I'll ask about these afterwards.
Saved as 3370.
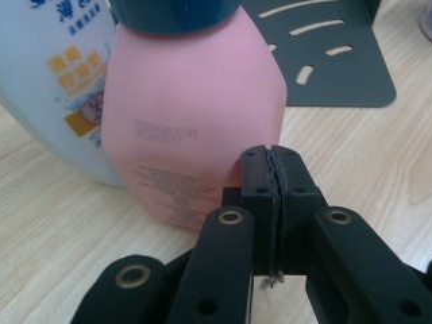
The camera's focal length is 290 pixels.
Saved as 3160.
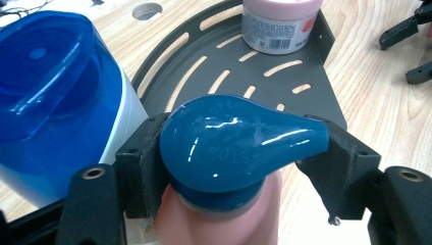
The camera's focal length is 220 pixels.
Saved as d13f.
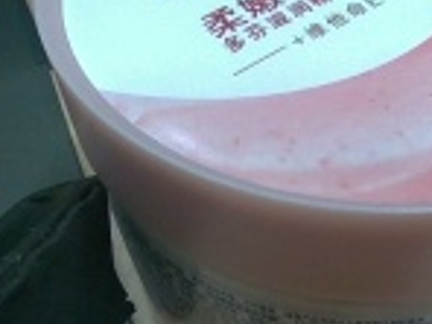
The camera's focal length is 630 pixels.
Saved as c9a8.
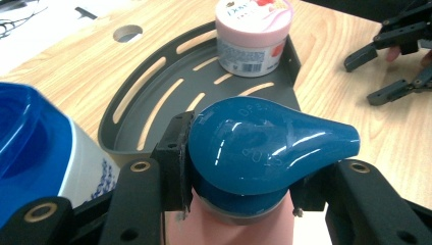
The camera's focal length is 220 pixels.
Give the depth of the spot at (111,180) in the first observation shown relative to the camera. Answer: 0.172 m
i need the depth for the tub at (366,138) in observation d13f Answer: 0.065 m
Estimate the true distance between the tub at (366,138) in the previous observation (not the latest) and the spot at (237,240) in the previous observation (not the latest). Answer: 0.018 m
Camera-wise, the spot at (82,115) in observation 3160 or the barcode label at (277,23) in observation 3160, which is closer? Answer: the spot at (82,115) in observation 3160
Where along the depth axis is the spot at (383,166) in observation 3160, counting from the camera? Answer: 0.203 m
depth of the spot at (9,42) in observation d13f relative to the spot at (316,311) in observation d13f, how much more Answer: 0.120 m
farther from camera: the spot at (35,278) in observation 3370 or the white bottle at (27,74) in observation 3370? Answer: the spot at (35,278) in observation 3370
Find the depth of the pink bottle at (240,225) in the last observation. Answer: 0.091 m
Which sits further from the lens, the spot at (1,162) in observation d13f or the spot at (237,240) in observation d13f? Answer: the spot at (1,162) in observation d13f
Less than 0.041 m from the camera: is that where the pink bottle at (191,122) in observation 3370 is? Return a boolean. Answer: false
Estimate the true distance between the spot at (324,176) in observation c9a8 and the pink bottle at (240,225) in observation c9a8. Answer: 0.039 m
